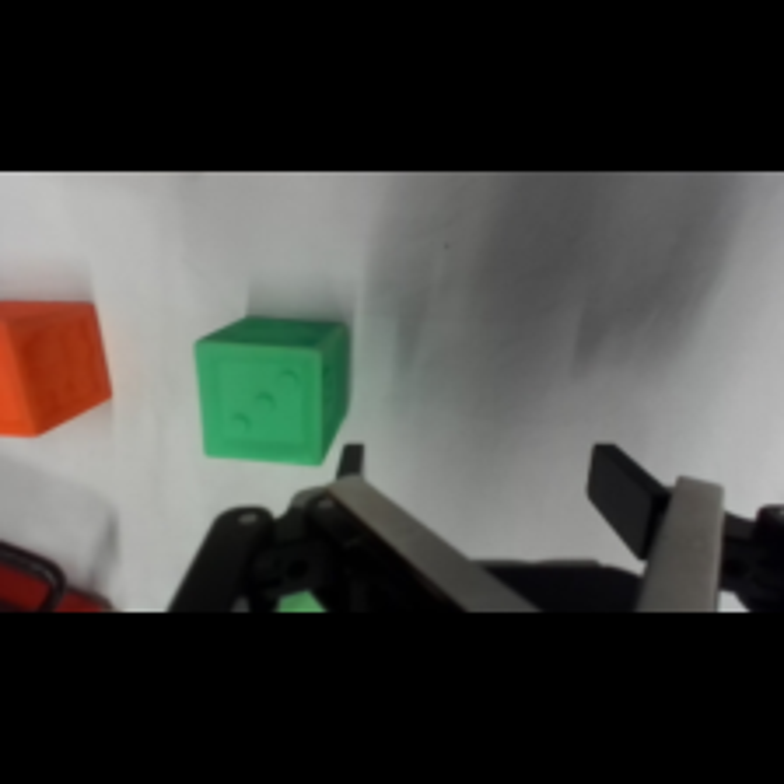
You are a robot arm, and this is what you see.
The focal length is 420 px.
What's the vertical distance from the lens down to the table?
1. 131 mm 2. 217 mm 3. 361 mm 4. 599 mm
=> 2
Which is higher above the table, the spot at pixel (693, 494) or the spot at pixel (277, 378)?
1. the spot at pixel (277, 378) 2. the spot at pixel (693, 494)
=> 2
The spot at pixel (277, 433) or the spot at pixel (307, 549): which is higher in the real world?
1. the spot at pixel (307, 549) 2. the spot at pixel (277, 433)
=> 1
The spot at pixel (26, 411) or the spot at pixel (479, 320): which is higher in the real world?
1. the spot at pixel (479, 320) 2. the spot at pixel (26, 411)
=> 2
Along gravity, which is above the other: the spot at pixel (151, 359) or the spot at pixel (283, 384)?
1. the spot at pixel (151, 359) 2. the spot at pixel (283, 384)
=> 2
